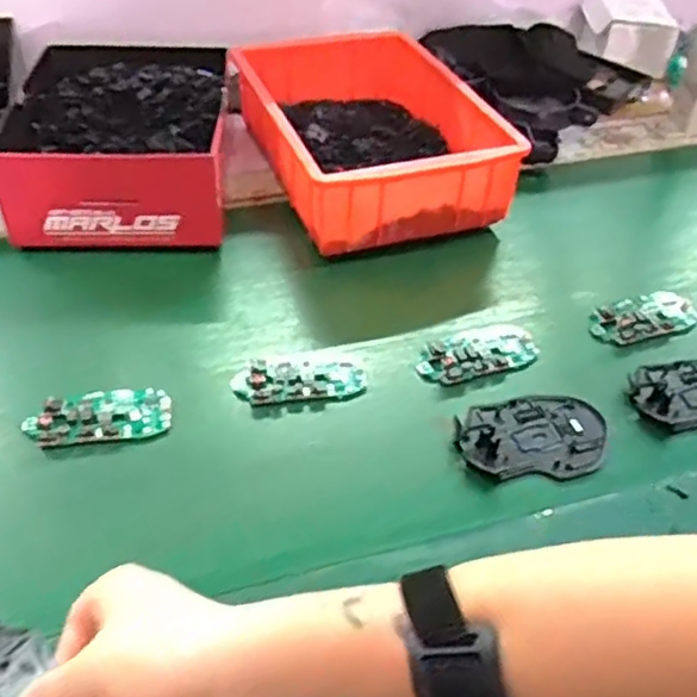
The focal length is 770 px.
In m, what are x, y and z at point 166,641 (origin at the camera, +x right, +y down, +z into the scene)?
(-0.080, 0.129, 0.337)

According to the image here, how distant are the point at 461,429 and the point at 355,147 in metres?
0.39

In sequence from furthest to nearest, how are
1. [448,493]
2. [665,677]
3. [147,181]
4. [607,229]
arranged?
[607,229], [147,181], [448,493], [665,677]

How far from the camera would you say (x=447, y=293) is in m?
1.03

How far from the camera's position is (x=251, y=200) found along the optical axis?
0.75 meters

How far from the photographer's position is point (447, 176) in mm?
674

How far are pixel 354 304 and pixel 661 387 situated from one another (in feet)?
1.64

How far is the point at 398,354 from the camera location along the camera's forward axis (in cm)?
61.6

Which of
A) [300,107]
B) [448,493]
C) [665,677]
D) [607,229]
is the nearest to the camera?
[665,677]

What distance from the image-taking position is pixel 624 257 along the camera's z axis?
42.25 inches

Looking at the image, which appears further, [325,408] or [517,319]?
[517,319]

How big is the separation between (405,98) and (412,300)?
11.10 inches

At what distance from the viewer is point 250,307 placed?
2.141ft

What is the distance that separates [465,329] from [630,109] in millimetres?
496

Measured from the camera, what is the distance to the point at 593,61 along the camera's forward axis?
0.98 meters

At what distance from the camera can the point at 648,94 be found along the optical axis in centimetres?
95.4

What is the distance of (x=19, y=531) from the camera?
0.51 meters

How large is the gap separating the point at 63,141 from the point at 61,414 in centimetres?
32.1

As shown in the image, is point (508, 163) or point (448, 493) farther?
point (508, 163)

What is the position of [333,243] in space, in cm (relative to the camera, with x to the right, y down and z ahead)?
(-1.4, -9.2, 67.6)

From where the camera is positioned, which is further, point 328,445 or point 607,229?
point 607,229

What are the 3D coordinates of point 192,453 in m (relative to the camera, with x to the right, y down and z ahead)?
(-0.113, 0.076, 0.554)

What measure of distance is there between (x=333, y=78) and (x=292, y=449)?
507 millimetres
